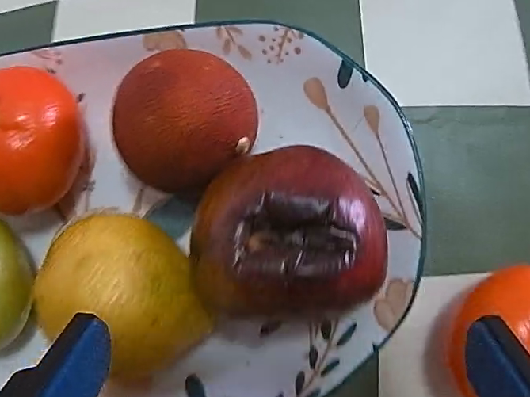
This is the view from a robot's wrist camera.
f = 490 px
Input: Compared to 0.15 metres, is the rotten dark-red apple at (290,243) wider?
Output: No.
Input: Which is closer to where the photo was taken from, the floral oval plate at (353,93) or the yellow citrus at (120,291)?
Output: The yellow citrus.
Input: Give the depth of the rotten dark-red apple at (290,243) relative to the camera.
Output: 0.138 metres.
